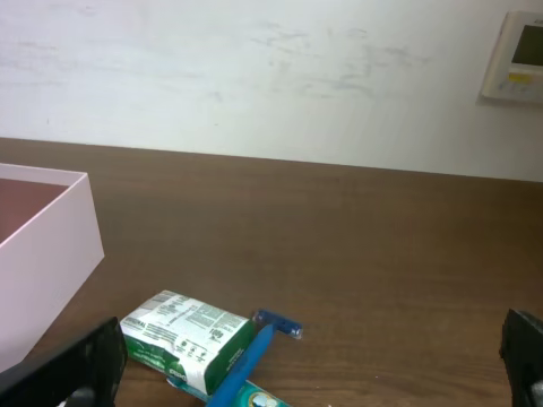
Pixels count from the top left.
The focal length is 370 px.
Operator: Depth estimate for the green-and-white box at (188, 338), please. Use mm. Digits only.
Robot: 247
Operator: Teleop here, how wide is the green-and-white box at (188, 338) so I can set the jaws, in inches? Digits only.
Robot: 2.1
